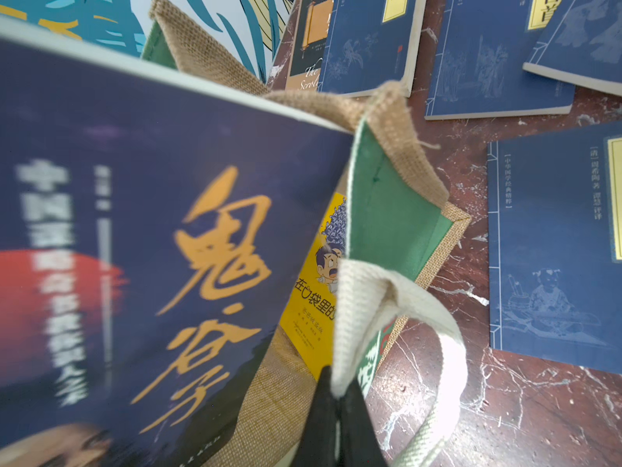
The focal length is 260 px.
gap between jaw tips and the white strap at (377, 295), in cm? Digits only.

3.7

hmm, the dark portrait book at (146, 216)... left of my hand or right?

left

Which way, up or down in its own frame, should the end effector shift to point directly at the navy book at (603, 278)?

down

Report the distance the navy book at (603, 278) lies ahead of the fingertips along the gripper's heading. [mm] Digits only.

108

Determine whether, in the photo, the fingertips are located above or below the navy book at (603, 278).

Below

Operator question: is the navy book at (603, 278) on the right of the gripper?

Yes

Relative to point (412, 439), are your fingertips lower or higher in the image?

Higher

